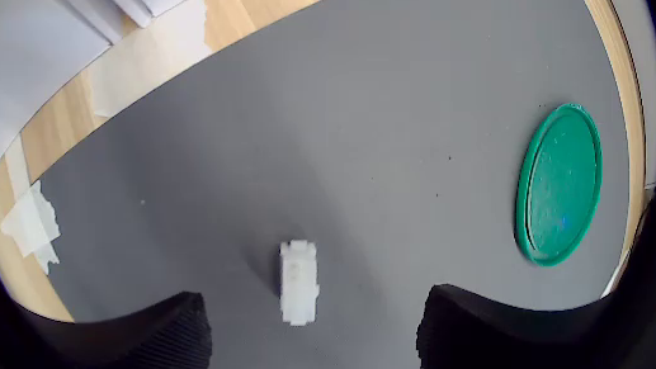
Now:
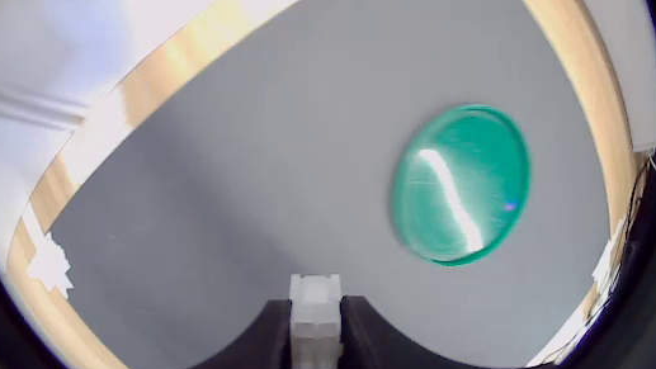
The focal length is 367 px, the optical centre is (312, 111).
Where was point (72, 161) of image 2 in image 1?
[100, 85]
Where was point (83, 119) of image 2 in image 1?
[136, 28]
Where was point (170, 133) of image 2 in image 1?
[271, 63]
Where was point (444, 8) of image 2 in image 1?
[547, 7]
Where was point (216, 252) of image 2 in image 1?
[306, 233]
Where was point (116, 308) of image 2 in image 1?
[119, 300]
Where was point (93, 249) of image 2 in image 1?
[102, 213]
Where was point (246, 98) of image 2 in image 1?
[380, 39]
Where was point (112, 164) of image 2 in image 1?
[166, 94]
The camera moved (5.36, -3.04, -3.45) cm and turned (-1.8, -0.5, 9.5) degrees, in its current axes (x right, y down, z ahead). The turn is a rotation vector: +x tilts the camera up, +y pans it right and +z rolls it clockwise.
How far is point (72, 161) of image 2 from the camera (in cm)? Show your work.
In image 1: (100, 85)
Lens distortion: too large to triangulate
Estimated depth ≈ 16.3 cm
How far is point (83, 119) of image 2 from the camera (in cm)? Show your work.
In image 1: (136, 28)
Lens distortion: too large to triangulate
Estimated depth ≈ 16.6 cm
